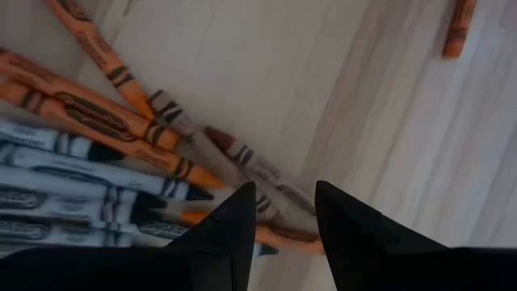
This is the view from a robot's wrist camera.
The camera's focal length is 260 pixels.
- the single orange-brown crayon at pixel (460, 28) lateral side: right
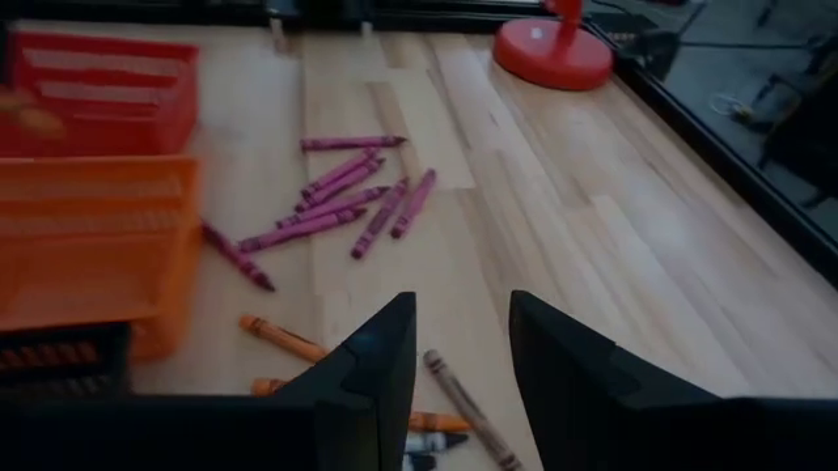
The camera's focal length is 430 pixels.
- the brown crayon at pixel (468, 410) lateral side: right
